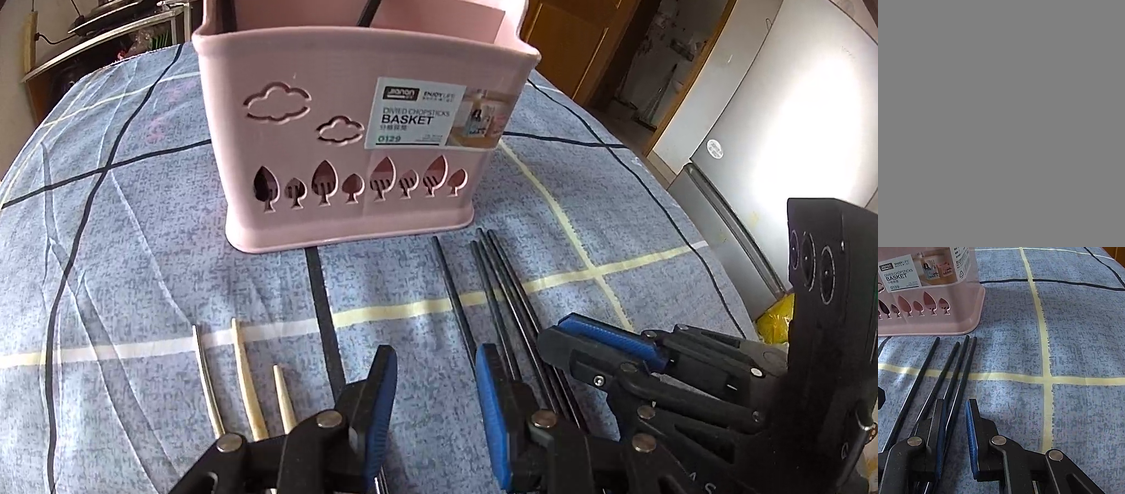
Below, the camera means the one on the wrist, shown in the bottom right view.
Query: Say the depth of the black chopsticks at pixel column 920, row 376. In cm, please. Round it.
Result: Maybe 15 cm.
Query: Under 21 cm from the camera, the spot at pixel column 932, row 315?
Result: yes
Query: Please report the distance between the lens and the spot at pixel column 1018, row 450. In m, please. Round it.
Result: Estimated at 0.08 m.
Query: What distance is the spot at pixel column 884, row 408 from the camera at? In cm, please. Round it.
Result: It's roughly 13 cm from the lens.
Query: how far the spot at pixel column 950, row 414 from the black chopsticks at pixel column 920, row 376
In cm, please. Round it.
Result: Somewhere around 5 cm.
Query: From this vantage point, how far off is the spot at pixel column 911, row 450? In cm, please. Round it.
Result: Roughly 7 cm from the viewpoint.
